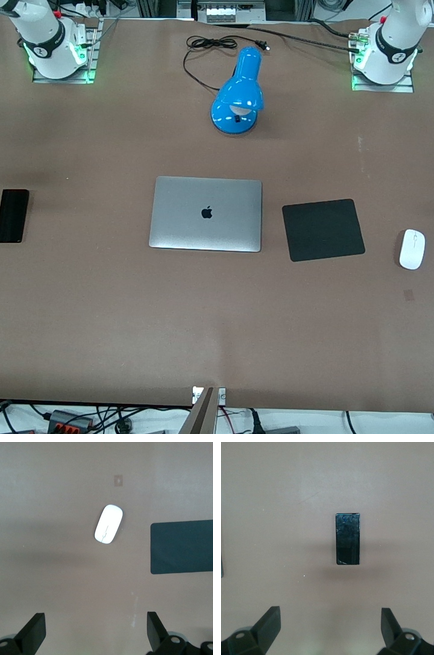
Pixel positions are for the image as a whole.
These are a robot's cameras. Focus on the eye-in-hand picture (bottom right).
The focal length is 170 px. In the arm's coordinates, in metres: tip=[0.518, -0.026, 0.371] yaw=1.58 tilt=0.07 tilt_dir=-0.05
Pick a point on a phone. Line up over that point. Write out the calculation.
Phone: pixel (347, 539)
Spot straight below the gripper: (339, 546)
Offset right in the picture ≈ 0.024 m
Offset up in the picture ≈ 0.023 m
Picture right, in the arm's axes = (cos(yaw), sin(yaw)) = (cos(1.58), sin(1.58)) = (-0.009, 1.000)
Picture up, in the arm's axes = (-sin(yaw), cos(yaw)) = (-1.000, -0.009)
Move = offset right × picture right + offset up × picture up = 0.024 × (-0.009, 1.000) + 0.023 × (-1.000, -0.009) = (-0.023, 0.024) m
New position = tip + move = (0.518, -0.026) + (-0.023, 0.024) = (0.495, -0.002) m
Length of the move = √((-0.023)² + 0.024²) = 0.033 m
Lined up before the move (within 0.02 m)? 0.033 ≥ 0.02, so no
